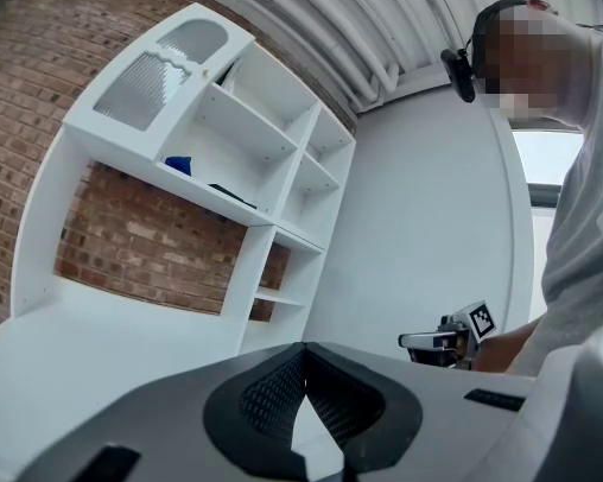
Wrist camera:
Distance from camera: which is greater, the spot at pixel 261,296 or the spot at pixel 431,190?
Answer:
the spot at pixel 431,190
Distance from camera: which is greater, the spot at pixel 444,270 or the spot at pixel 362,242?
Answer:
the spot at pixel 362,242
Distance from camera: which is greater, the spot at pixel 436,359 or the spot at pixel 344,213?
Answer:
the spot at pixel 344,213
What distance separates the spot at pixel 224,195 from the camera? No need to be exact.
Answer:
approx. 493 mm
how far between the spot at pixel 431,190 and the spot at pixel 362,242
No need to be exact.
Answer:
approx. 490 mm
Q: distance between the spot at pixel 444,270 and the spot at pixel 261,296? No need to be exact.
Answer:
approx. 793 mm
